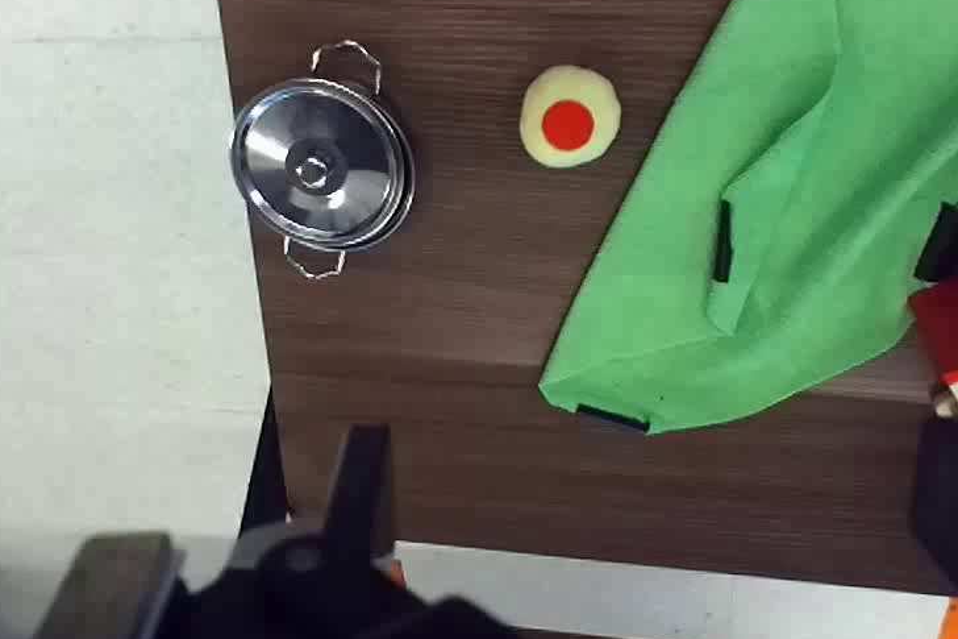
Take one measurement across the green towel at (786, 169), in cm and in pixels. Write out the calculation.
Real size ≈ 16.8 cm
Endpoints: (670, 110), (938, 248)
Size in pixels = √((938 − 670)² + (248 − 110)²) = 301 px
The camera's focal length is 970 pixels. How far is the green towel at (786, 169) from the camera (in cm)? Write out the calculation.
Depth = focal length × real size / size in pixels = 970 × 16.8 / 301 = 54.1 cm
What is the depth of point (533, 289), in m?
0.592
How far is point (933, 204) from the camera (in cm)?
52.4
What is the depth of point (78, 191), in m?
1.488
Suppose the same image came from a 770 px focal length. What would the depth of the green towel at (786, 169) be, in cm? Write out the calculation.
Depth = focal length × real size / size in pixels = 770 × 16.8 / 301 = 43.0 cm
